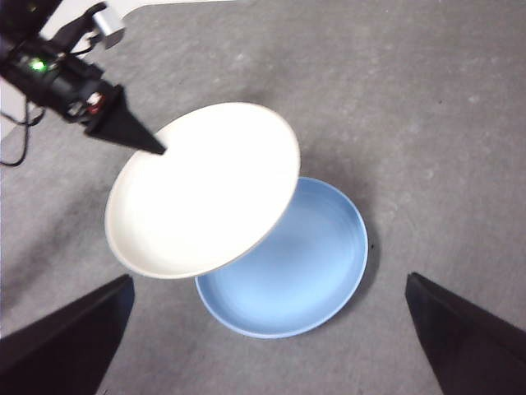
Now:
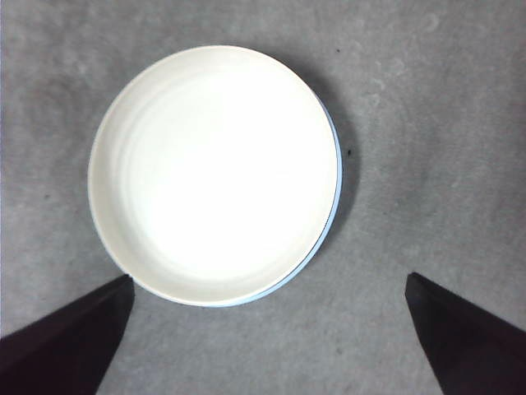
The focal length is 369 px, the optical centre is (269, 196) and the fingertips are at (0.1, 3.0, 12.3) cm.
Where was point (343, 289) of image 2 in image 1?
[366, 342]
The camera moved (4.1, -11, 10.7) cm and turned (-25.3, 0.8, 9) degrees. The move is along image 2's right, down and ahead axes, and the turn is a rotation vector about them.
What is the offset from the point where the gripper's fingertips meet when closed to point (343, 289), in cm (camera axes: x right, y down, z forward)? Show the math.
Same point in image 1: (366, 342)
Lens distortion: small
With the camera's turn undone = (366, 342) rotated by (25.3, -0.8, -9) degrees = (363, 157)
Disparity in y = 157 - 289 = -132 px
Pixels from centre = 157 - 196 = -39 px
Depth = (focal length * move down - pixels from centre * move ahead) / disparity = (369 * (-11) - (-39) * 10.7) / (-132) = (-4059 - (-417.3)) / (-132) = -3641.7 / (-132) = 27.6 cm
Right of the camera = (x - centre x) * depth / focal length = (343 - 269) * 27.6 / 369 = 5.5 cm
Down from the camera = (y - centre y) * depth / focal length = (289 - 196) * 27.6 / 369 = 7.0 cm
Offset = (right, down, depth) - fingertips = (5.5, 7.0, 27.6) - (0.1, 3.0, 12.3) = (5.4, 4.0, 15.3) cm
Between the fingers? no
